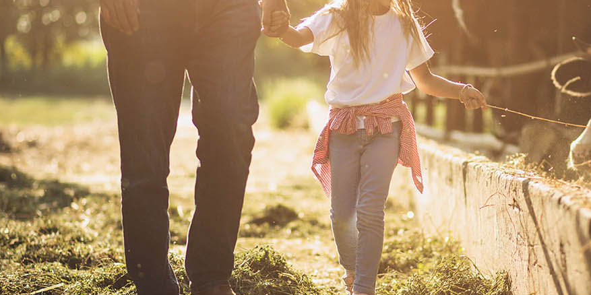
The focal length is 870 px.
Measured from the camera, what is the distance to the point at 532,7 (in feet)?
24.5

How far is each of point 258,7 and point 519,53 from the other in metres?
5.19

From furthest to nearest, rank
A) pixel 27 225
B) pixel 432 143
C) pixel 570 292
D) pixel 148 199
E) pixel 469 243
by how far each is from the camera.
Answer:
1. pixel 432 143
2. pixel 27 225
3. pixel 469 243
4. pixel 148 199
5. pixel 570 292

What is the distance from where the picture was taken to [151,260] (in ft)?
10.3

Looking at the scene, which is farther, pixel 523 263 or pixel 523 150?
pixel 523 150

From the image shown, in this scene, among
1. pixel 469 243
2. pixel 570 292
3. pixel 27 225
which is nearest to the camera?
pixel 570 292

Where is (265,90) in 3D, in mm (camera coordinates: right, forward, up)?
(-1186, 35423, 2316)

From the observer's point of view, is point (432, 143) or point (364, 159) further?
point (432, 143)

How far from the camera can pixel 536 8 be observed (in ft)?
24.5

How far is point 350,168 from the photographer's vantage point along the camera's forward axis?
3582 millimetres

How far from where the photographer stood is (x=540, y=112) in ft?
16.7

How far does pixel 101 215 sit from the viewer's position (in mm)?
5659

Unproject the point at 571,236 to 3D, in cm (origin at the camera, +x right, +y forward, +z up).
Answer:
(85, 265, -28)

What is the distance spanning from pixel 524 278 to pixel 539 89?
317cm

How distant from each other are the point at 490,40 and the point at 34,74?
32.3m

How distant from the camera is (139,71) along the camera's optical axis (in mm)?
3129

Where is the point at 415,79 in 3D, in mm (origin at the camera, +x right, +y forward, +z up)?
(528, 3790, 301)

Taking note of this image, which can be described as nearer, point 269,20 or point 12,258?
point 269,20

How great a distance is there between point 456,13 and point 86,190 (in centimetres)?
321

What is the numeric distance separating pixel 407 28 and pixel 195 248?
1.27 meters

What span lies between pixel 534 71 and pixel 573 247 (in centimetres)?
471

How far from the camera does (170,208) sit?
6.40 meters

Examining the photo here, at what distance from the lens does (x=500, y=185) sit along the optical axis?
3.54 metres
